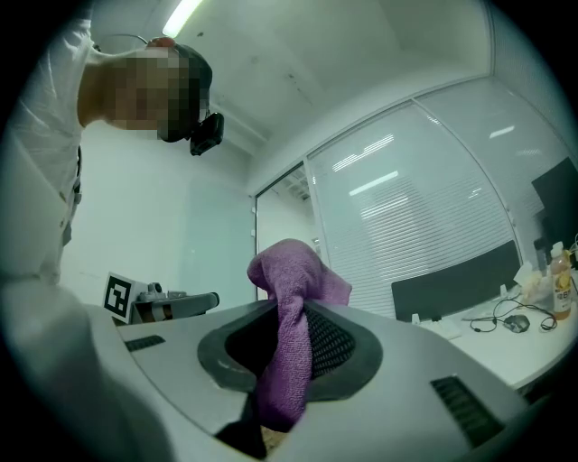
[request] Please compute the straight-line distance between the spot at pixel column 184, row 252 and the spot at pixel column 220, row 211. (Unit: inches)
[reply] 24.2 inches
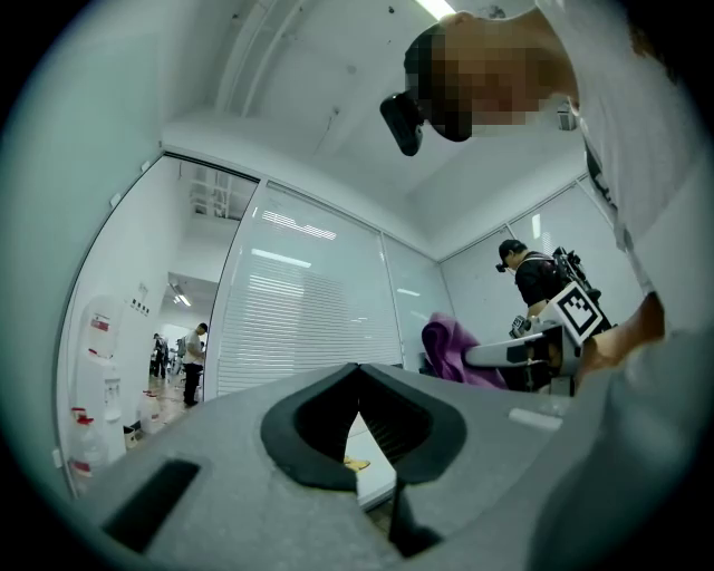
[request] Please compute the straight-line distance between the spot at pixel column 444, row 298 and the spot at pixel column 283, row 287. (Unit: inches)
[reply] 78.6 inches
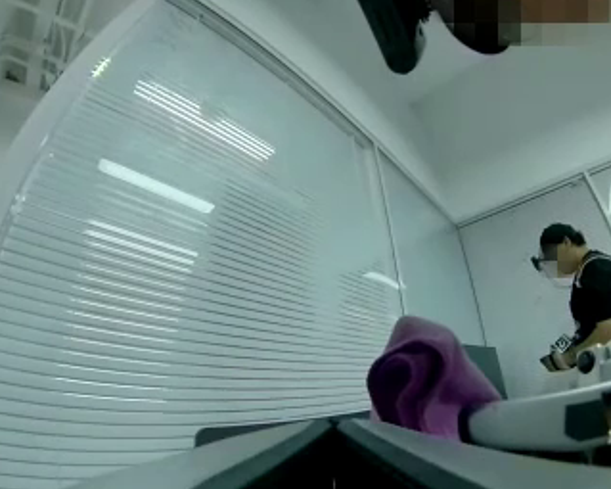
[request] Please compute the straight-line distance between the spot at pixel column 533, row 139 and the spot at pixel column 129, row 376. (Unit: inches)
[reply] 111.6 inches
